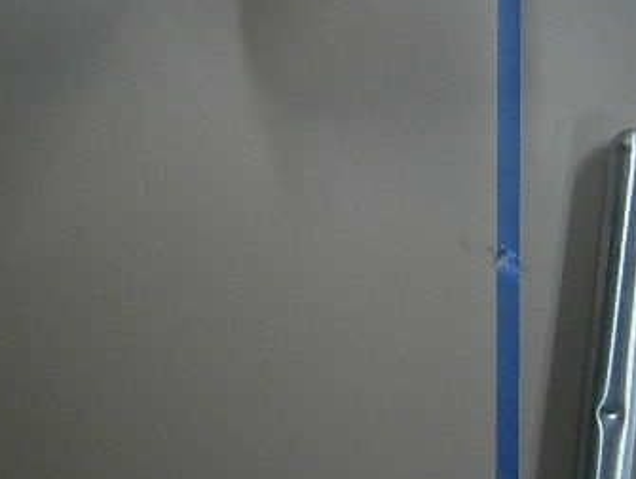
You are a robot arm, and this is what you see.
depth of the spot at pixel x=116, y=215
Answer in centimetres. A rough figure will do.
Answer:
approximately 38 cm
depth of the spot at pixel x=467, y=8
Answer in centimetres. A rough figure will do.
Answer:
approximately 37 cm
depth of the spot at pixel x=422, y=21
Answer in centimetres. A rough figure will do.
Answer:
approximately 37 cm
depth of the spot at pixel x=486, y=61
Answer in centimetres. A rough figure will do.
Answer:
approximately 37 cm
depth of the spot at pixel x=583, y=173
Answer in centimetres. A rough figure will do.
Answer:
approximately 38 cm
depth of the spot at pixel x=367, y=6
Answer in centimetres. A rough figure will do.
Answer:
approximately 37 cm
